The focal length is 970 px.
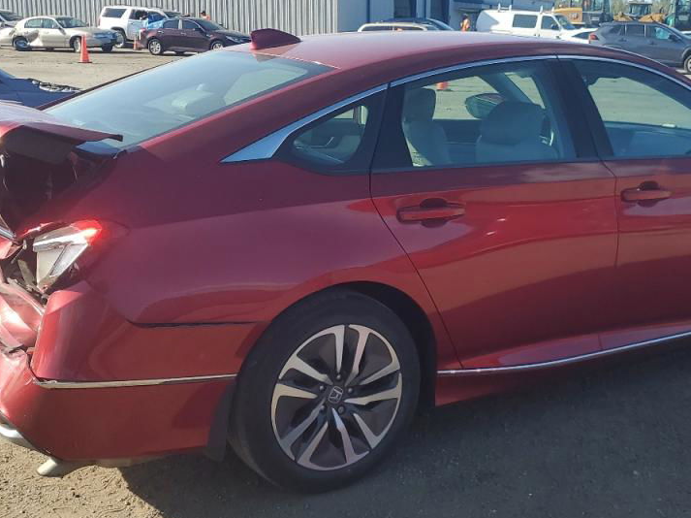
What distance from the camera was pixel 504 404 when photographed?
4.27 metres

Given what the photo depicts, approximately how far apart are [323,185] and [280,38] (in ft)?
4.01

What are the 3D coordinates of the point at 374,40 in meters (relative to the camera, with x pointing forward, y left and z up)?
(4.17, -0.13, 0.94)

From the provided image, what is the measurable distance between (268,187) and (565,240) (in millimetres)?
1280

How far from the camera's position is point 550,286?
380 centimetres

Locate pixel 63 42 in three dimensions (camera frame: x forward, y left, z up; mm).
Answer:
(37457, 10595, 8169)

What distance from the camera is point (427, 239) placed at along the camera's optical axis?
11.4 feet

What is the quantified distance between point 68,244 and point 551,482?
1915 millimetres

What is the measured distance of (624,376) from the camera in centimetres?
454

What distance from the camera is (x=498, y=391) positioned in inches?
151

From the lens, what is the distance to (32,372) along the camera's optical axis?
119 inches

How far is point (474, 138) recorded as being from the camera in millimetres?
3842

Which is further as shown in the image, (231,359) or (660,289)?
(660,289)

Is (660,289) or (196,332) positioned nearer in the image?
(196,332)

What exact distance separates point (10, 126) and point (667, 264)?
8.80 feet

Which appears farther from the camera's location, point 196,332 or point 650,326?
point 650,326

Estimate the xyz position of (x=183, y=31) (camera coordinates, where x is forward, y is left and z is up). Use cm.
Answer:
(3433, 561, 792)

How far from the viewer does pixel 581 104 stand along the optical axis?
4.06m

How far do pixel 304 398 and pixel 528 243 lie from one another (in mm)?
1070

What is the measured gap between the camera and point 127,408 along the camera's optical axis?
3.04 metres

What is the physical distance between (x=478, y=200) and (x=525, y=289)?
16.7 inches
